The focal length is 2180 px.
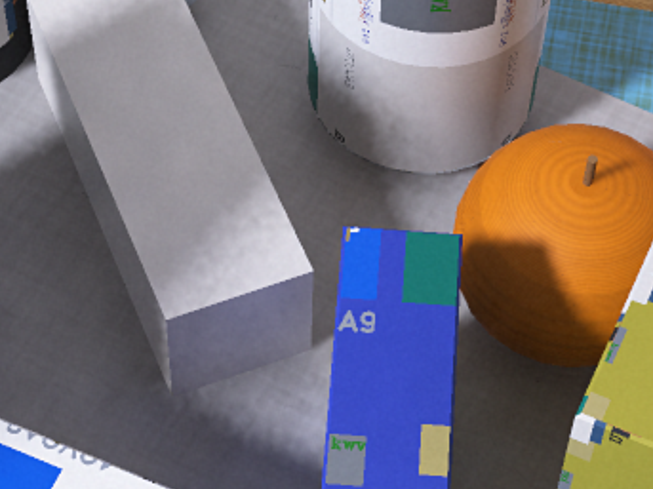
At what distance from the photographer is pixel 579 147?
557 mm

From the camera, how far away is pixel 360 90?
0.594 m

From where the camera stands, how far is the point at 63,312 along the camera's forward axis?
1.952ft

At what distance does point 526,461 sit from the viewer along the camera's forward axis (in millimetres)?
573

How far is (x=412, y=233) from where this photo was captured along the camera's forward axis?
51.4cm

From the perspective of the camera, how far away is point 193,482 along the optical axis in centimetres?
56.8

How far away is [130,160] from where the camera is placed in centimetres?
57.4

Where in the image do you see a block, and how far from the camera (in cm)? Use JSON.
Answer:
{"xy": [172, 174], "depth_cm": 57.2}

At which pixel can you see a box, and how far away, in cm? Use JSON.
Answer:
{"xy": [393, 404], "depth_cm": 48.9}

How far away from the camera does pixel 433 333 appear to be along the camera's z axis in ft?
1.638
